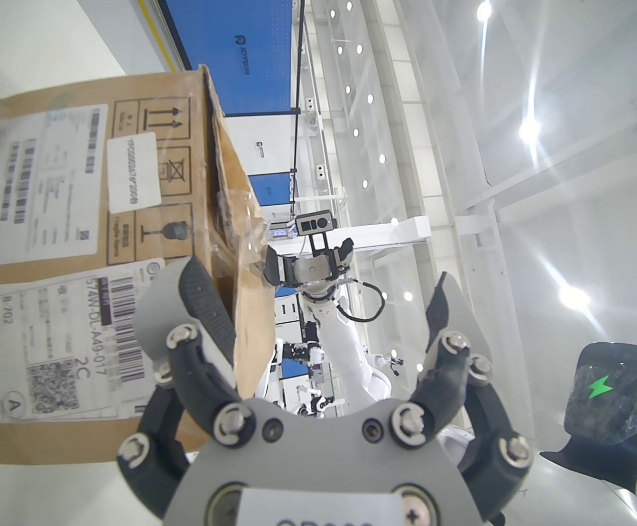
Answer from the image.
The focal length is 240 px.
How far away does pixel (70, 373) sit from the point where this was shot?
Options: 11 cm | 6 cm
-> 11 cm
How far away does pixel (406, 284) sit from the point where this was shot?
Options: 908 cm | 603 cm
-> 603 cm
How far away does pixel (517, 125) sit from the point where this was shot?
Options: 562 cm | 357 cm
-> 357 cm
How far away does pixel (305, 194) sit from the point where this was shot?
Options: 1740 cm | 651 cm | 1064 cm
-> 651 cm
